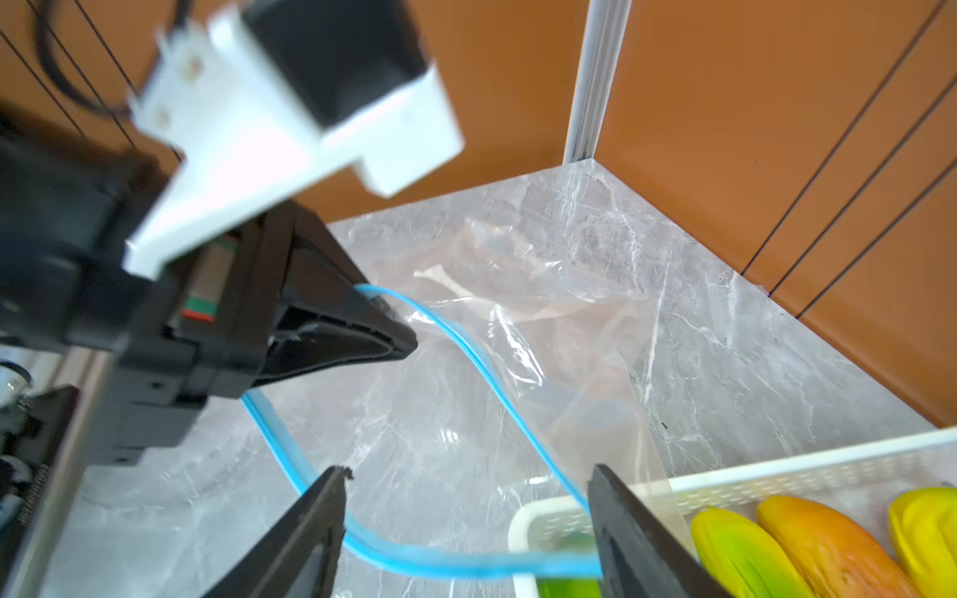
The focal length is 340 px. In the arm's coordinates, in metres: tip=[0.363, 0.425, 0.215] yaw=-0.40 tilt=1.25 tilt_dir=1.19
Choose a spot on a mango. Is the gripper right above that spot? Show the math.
Mango: at (839, 557)
Going straight down, the gripper lands at: (477, 582)
Gap right in the picture ≈ 0.214 m
Gap up in the picture ≈ 0.008 m
Picture right, in the arm's axes = (cos(yaw), sin(yaw)) = (cos(-0.40), sin(-0.40)) = (0.921, -0.389)
Picture up, in the arm's axes = (-sin(yaw), cos(yaw)) = (0.389, 0.921)
Move = gap right × picture right + gap up × picture up = 0.214 × (0.921, -0.389) + 0.008 × (0.389, 0.921) = (0.200, -0.076) m
New position = tip + move = (0.363, 0.425) + (0.200, -0.076) = (0.563, 0.349) m
Length of the move = √(0.200² + (-0.076)²) = 0.214 m
Lined up (within 0.02 m)? 0.214 ≥ 0.02, so no
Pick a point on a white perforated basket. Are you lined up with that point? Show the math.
White perforated basket: at (855, 478)
Going straight down, the gripper lands at: (477, 582)
Gap right in the picture ≈ 0.254 m
Gap up in the picture ≈ 0.048 m
Picture right, in the arm's axes = (cos(yaw), sin(yaw)) = (cos(-0.40), sin(-0.40)) = (0.921, -0.389)
Picture up, in the arm's axes = (-sin(yaw), cos(yaw)) = (0.389, 0.921)
Move = gap right × picture right + gap up × picture up = 0.254 × (0.921, -0.389) + 0.048 × (0.389, 0.921) = (0.253, -0.055) m
New position = tip + move = (0.363, 0.425) + (0.253, -0.055) = (0.616, 0.370) m
Length of the move = √(0.253² + (-0.055)²) = 0.259 m
Lined up (within 0.02 m)? 0.259 ≥ 0.02, so no
